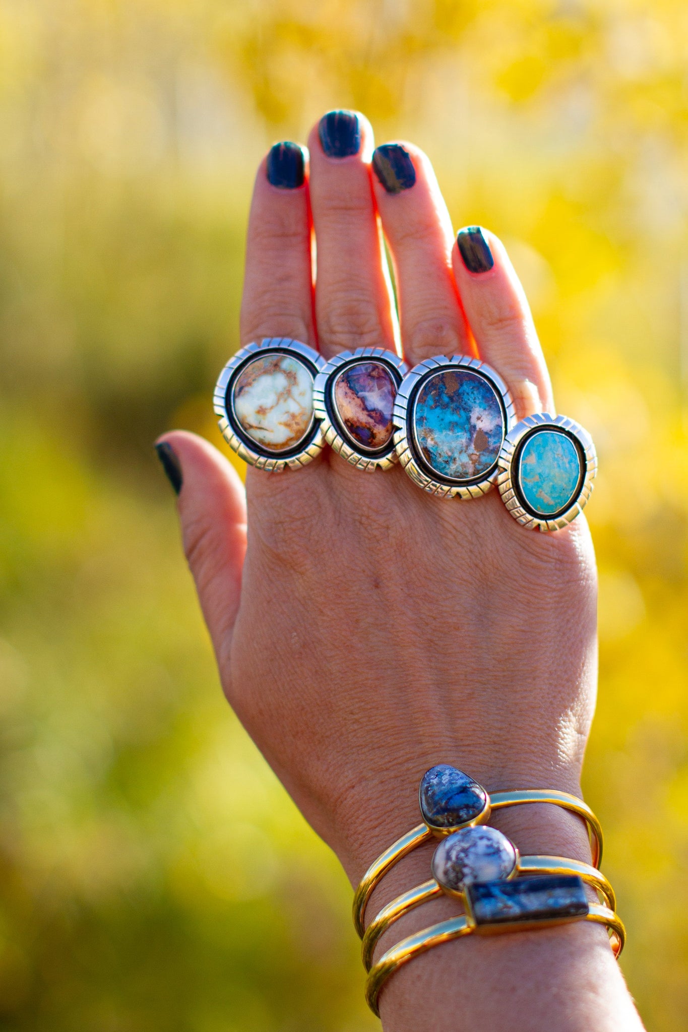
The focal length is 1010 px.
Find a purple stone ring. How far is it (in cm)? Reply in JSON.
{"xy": [360, 405], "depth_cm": 25.3}
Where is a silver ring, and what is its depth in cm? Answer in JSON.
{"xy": [447, 439], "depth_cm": 24.9}
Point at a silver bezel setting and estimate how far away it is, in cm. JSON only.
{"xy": [407, 427], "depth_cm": 25.0}
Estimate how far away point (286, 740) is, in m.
0.26
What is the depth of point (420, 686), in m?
0.25
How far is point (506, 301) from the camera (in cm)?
26.8
